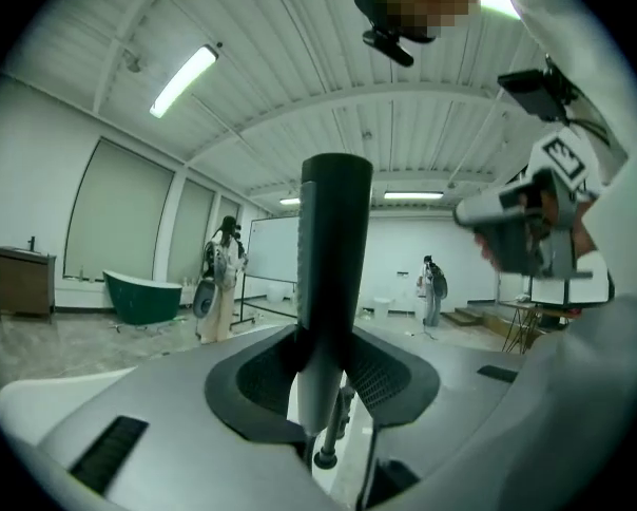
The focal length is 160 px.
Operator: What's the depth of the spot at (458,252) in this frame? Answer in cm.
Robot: 391 cm
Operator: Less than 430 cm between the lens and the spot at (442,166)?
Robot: Yes
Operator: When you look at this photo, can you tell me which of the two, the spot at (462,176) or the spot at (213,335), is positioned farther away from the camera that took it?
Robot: The spot at (462,176)
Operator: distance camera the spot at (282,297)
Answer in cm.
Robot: 453 cm
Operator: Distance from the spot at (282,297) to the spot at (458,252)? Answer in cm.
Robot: 548 cm
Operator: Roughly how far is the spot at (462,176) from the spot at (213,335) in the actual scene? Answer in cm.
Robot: 555 cm
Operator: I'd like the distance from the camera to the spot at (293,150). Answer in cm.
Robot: 271 cm
